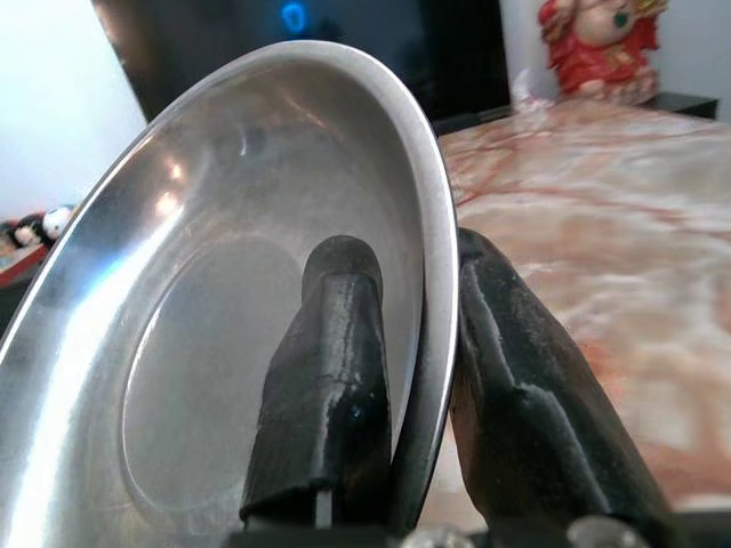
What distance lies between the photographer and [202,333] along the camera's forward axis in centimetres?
16.5

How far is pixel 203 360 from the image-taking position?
0.520 ft

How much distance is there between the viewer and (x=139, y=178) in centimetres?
19.2

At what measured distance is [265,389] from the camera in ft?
0.21

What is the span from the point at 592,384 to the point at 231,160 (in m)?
0.16

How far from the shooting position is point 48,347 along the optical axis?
0.610 ft

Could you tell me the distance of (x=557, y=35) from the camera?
123.0 cm

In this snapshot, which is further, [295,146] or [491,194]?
[491,194]

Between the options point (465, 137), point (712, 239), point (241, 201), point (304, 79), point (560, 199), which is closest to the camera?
point (304, 79)

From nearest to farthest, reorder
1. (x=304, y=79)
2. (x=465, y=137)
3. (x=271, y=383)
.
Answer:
(x=271, y=383)
(x=304, y=79)
(x=465, y=137)

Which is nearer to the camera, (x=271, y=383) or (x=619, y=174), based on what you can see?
(x=271, y=383)

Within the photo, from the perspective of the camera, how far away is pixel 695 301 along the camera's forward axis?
0.943 feet

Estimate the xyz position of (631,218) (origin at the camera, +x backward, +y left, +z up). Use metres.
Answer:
(-0.397, -0.235, 0.046)

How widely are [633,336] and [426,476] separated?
26.4 cm

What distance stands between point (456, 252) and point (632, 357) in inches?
9.47

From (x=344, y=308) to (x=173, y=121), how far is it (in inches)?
5.72

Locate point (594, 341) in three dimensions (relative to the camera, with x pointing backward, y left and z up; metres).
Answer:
(-0.282, -0.144, -0.044)

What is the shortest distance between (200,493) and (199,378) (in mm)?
38

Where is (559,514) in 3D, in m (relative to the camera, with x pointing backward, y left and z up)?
(-0.062, -0.027, -0.033)

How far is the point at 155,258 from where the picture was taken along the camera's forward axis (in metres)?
0.20

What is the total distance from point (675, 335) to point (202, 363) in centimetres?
26.4

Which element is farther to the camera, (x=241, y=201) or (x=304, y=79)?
(x=241, y=201)

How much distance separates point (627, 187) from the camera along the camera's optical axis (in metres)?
0.45
